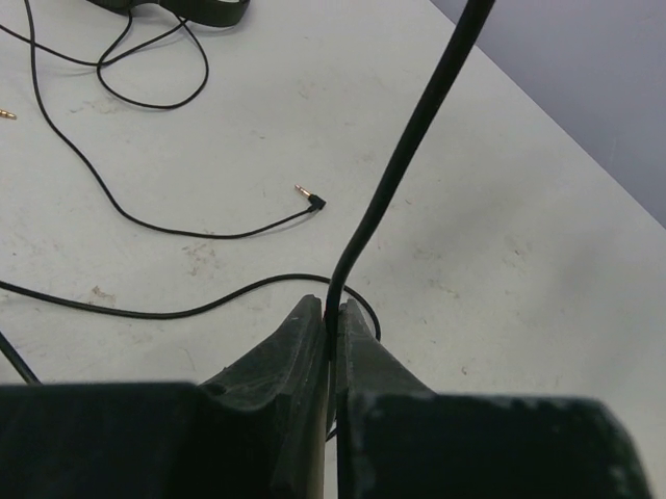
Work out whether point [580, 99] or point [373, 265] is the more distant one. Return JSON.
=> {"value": "point [580, 99]"}
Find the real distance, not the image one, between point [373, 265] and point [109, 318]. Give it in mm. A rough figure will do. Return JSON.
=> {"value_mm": 186}
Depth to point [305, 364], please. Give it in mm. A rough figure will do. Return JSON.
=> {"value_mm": 91}
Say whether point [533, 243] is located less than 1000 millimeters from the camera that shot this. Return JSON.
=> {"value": true}
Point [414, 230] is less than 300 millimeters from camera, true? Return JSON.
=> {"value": false}
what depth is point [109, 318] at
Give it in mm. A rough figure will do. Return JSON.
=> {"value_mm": 262}
